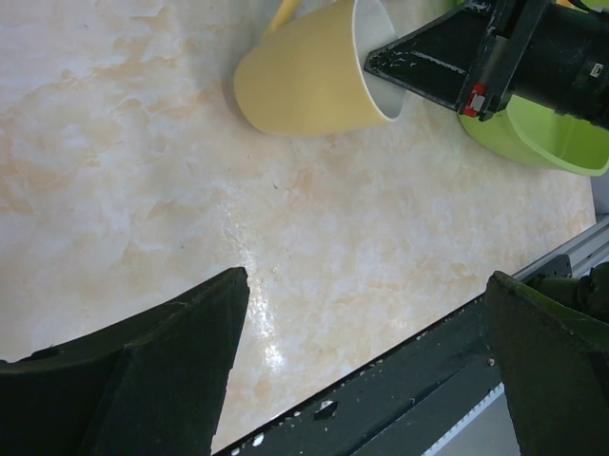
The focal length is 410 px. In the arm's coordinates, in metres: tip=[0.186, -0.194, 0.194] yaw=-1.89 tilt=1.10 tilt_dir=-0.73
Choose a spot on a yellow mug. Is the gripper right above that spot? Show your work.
Yellow mug: at (306, 90)
Going straight down, the gripper lands at: (202, 272)
Gap right in the picture ≈ 0.032 m
Gap up in the picture ≈ 0.113 m
Picture right, in the arm's axes = (cos(yaw), sin(yaw)) = (cos(-1.89), sin(-1.89)) = (-0.314, -0.949)
Picture up, in the arm's axes = (-sin(yaw), cos(yaw)) = (0.949, -0.314)
Move = gap right · picture right + gap up · picture up = 0.032 · (-0.314, -0.949) + 0.113 · (0.949, -0.314) = (0.097, -0.066) m
Goal = tip + move = (0.186, -0.194) + (0.097, -0.066) = (0.283, -0.260) m
Length of the move = √(0.097² + (-0.066)²) = 0.117 m
Lined up (within 0.02 m)? 0.117 ≥ 0.02, so no
